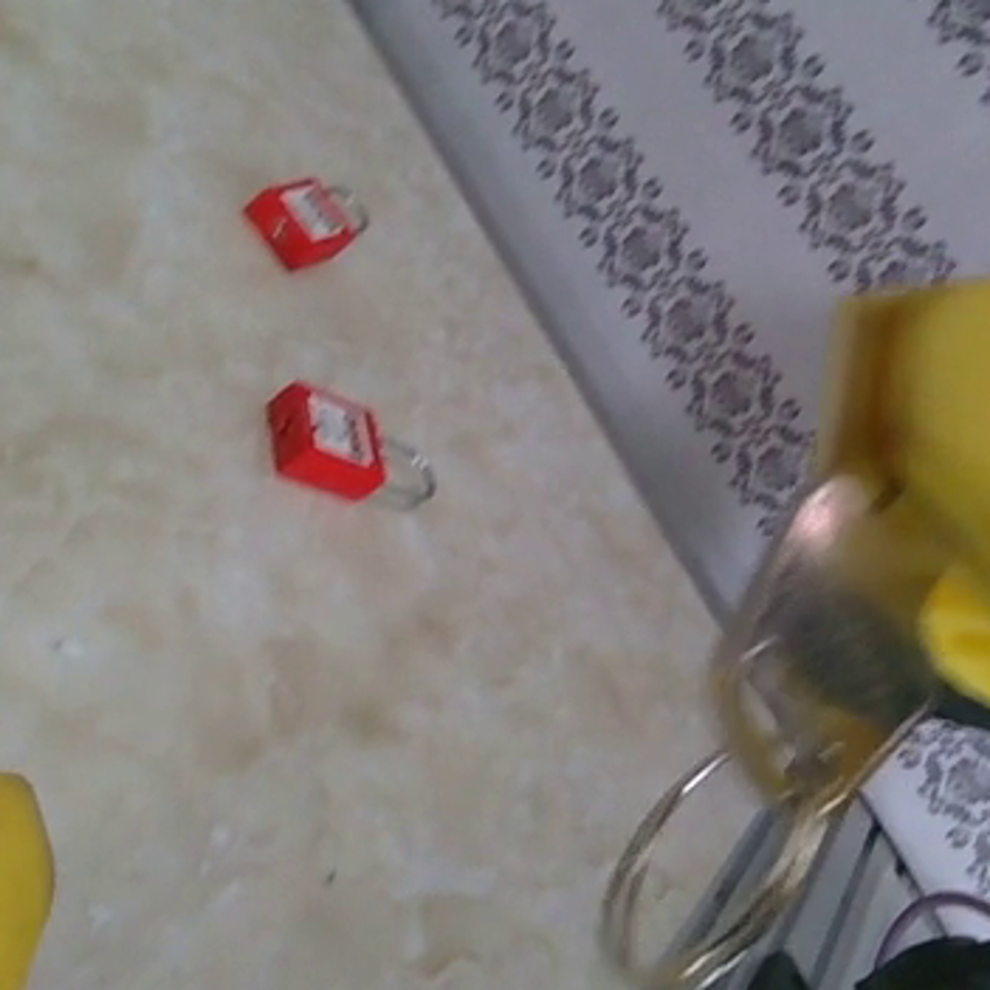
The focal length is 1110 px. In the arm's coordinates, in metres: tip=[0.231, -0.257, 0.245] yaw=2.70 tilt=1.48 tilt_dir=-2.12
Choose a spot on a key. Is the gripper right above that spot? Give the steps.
Key: pixel (853, 596)
Spot straight below the gripper: left of the image
Error right in the image ~ 0.009 m
Error up in the image ~ 0.021 m
Image right, in the arm's axes = (cos(yaw), sin(yaw)) = (cos(2.70), sin(2.70)) = (-0.904, 0.427)
Image up, in the arm's axes = (-sin(yaw), cos(yaw)) = (-0.427, -0.904)
Move = error right * image right + error up * image up = 0.009 * (-0.904, 0.427) + 0.021 * (-0.427, -0.904) = (-0.017, -0.015) m
Goal = tip + move = (0.231, -0.257) + (-0.017, -0.015) = (0.214, -0.272) m
Length of the move = sqrt((-0.017)**2 + (-0.015)**2) = 0.023 m
Lined up (within 0.02 m)? 0.023 >= 0.02, so no
